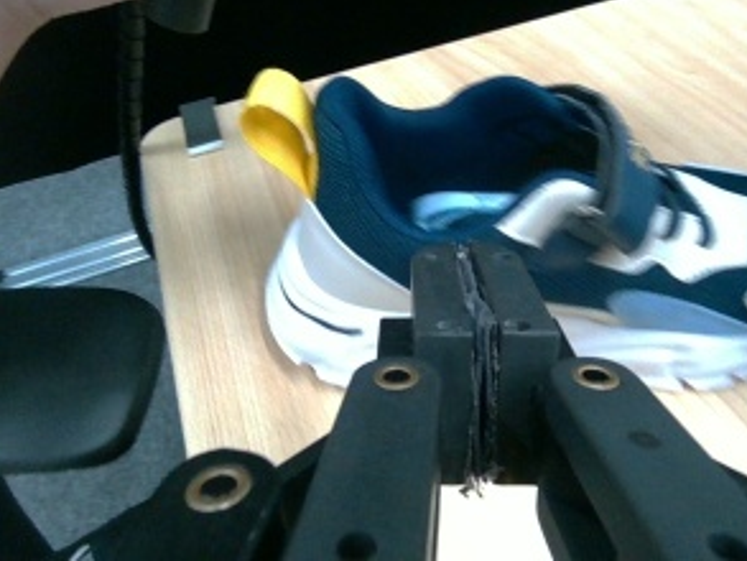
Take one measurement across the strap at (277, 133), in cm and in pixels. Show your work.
Actual span ≈ 2.0 cm
Edge pixels: (246, 136), (312, 130)
Apparent span = √((312 − 246)² + (136 − 130)²) = 66 px
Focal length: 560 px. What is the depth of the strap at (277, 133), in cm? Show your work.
Distance from the camera = focal length × actual span / apparent span = 560 × 2.0 / 66 = 17.0 cm
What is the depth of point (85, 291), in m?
0.28
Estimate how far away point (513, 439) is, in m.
0.08
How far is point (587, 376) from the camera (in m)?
0.07
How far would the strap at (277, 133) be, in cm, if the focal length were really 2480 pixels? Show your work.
Distance from the camera = focal length × actual span / apparent span = 2480 × 2.0 / 66 = 75.2 cm
